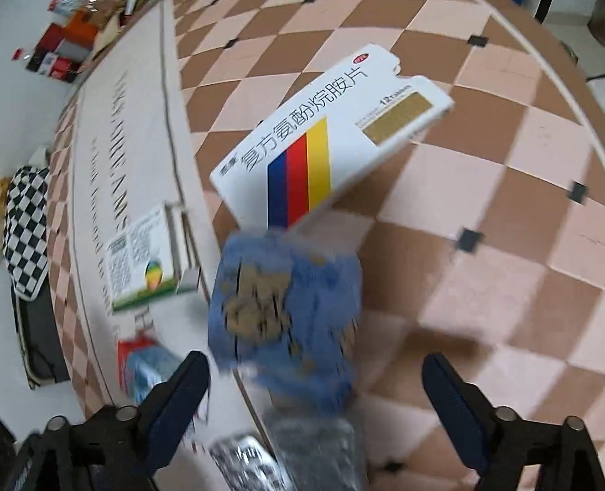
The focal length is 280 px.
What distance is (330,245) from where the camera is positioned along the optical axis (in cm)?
15.1

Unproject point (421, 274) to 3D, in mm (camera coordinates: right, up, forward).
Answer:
(60, -14, 131)

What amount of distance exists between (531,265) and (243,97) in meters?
0.212

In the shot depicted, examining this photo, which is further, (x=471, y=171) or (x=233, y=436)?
(x=233, y=436)

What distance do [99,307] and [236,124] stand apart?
23.9 centimetres

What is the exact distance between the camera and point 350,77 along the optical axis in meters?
0.149

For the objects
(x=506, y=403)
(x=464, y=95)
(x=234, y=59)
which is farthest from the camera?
(x=234, y=59)

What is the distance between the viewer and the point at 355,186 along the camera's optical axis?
0.488 ft

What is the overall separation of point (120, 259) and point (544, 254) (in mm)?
293

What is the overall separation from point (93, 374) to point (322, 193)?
0.350 m

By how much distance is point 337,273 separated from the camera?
0.124 meters

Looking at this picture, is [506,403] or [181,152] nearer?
[506,403]

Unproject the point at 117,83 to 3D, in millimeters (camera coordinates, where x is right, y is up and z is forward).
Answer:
(-265, 241, 285)

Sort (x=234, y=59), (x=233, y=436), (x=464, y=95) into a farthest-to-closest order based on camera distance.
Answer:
1. (x=234, y=59)
2. (x=233, y=436)
3. (x=464, y=95)

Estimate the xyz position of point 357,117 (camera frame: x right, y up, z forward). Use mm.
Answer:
(30, 73, 145)

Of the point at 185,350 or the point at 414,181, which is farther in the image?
the point at 185,350

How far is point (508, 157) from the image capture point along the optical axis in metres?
0.116

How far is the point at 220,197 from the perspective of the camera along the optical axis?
0.182 m

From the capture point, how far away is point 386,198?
0.463 feet

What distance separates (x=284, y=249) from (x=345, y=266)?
0.030m

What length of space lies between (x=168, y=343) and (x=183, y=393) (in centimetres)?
13.7

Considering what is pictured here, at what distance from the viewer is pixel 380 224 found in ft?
0.464

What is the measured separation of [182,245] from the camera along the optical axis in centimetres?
19.0
